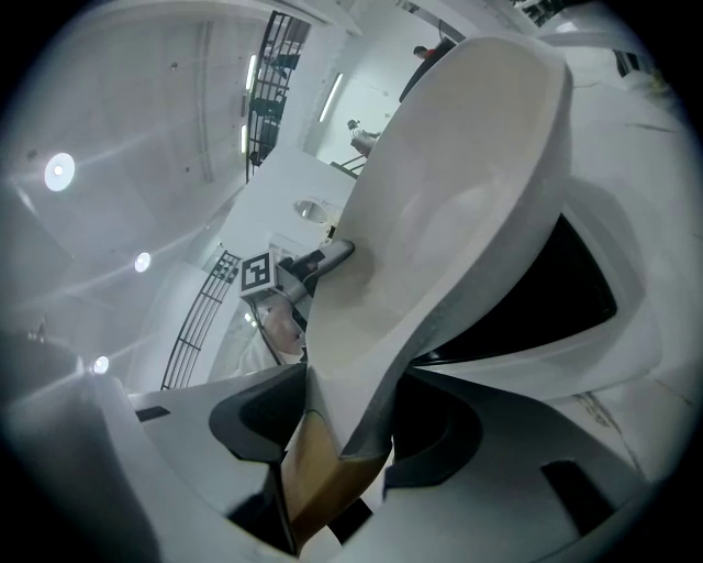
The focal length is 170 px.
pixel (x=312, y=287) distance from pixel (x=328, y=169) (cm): 223.3
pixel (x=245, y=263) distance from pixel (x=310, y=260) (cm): 11.0
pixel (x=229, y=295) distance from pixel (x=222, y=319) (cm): 73.9
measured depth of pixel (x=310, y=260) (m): 0.251
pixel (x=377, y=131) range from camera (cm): 301.1
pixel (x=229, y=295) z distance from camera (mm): 4289
